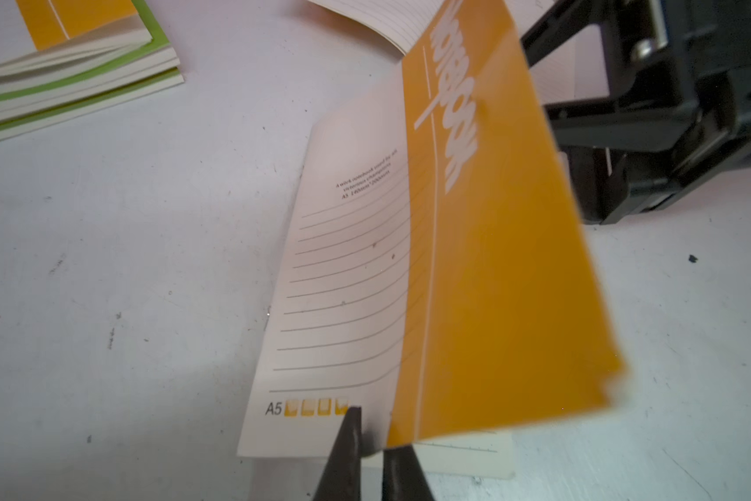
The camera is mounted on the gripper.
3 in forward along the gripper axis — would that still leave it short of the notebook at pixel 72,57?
Yes
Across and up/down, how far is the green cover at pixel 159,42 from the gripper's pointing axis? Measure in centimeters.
Left 15 cm, then up 12 cm
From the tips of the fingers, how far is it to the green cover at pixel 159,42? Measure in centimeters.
26 cm
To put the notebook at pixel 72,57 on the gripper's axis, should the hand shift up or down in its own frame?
Up
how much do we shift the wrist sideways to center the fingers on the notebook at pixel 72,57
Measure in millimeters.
Left 186 mm
